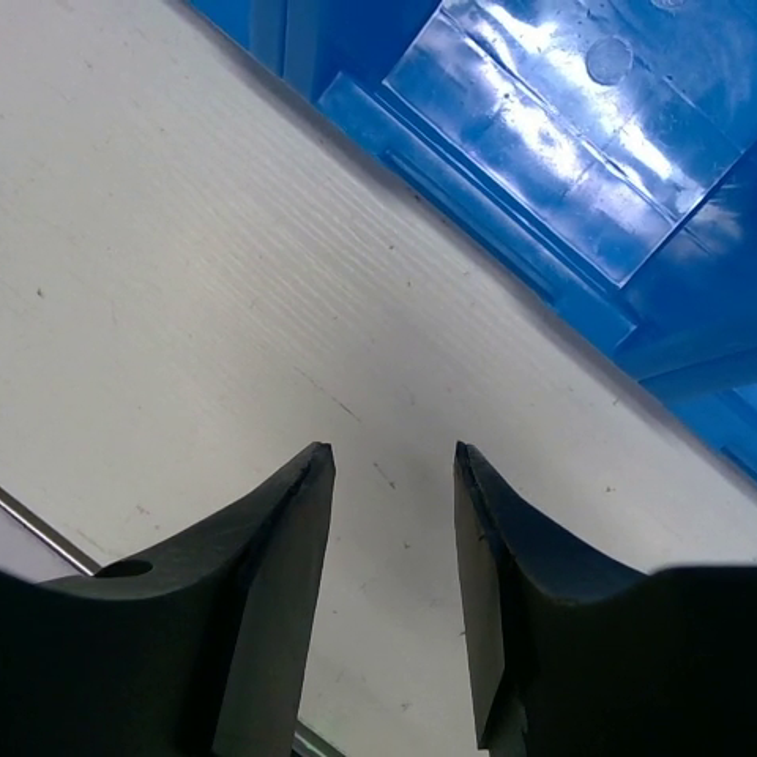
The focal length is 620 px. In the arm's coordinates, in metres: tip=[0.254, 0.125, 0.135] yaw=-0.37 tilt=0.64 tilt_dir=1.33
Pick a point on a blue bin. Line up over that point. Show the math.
Blue bin: pixel (693, 172)
Where the gripper would land: (433, 355)
Offset right in the image ≈ 0.100 m
Offset up in the image ≈ 0.076 m
Image right, in the arm's axes = (cos(yaw), sin(yaw)) = (cos(-0.37), sin(-0.37)) = (0.932, -0.362)
Image up, in the arm's axes = (-sin(yaw), cos(yaw)) = (0.362, 0.932)
Move = offset right × image right + offset up × image up = 0.100 × (0.932, -0.362) + 0.076 × (0.362, 0.932) = (0.121, 0.035) m
Goal = tip + move = (0.254, 0.125) + (0.121, 0.035) = (0.375, 0.160) m
Length of the move = √(0.121² + 0.035²) = 0.126 m
Lined up already (within 0.02 m)? 0.126 ≥ 0.02, so no
